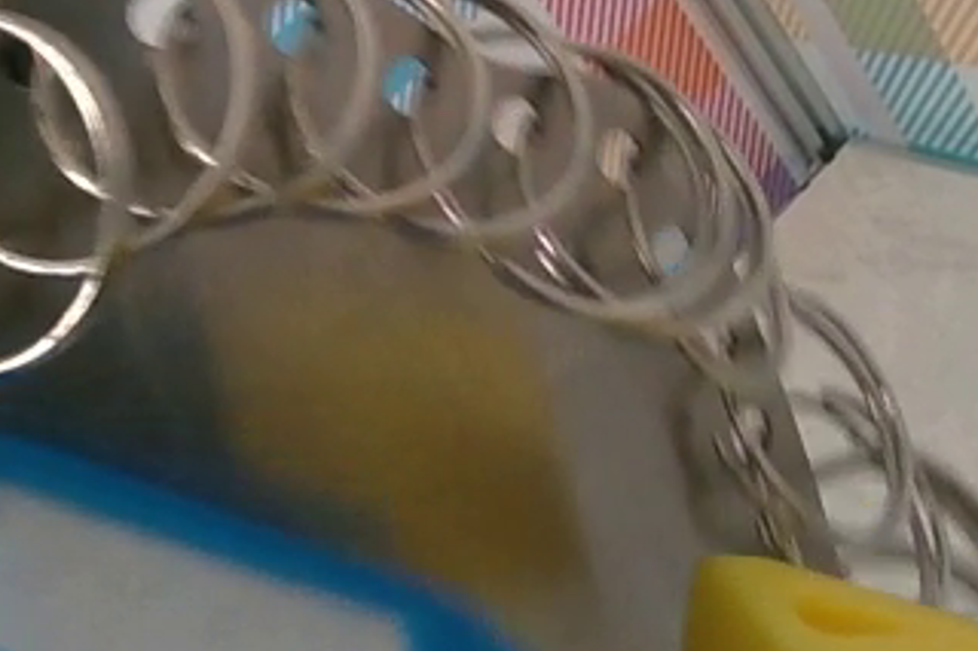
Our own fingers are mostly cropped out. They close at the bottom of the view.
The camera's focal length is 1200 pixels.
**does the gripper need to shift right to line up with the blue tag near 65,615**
no

